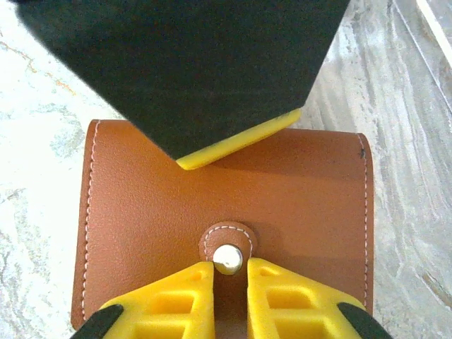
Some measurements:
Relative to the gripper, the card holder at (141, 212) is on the left.
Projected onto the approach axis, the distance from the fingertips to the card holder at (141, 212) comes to 0.009m.
